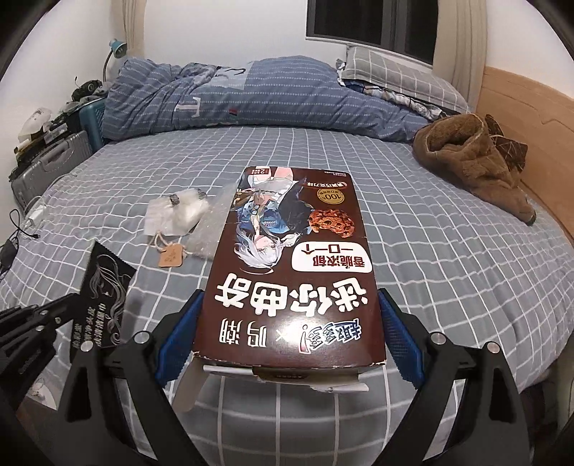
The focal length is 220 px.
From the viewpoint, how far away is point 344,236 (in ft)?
0.423

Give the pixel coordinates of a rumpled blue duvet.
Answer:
[229,96]

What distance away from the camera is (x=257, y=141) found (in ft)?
2.163

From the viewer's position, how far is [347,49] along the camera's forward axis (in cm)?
86.2

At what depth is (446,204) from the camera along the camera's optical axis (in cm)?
41.5

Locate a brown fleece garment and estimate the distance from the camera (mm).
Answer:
[473, 157], 454 mm

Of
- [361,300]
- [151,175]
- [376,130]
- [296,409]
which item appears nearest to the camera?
[361,300]

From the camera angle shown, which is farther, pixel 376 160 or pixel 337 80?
pixel 337 80

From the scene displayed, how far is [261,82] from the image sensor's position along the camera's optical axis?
696 millimetres

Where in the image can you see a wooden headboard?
[530, 125]

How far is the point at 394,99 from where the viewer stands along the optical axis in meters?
0.746

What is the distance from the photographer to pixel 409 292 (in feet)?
0.797

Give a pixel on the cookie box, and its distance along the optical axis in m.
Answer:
(290, 265), 0.115 m

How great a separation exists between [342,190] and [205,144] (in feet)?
2.094

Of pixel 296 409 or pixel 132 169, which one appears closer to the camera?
pixel 296 409

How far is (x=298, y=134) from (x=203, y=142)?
33.5 cm

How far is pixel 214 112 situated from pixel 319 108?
1.348 feet

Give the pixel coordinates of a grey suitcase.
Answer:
(47, 168)

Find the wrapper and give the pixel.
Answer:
(102,283)

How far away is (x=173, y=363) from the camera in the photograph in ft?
0.212

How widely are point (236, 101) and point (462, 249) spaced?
2.765 feet

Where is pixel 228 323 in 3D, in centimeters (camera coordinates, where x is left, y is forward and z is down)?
(2.9, 9.3, 4.1)

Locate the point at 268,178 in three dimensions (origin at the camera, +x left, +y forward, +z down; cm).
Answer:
(1.9, 16.7, -4.3)
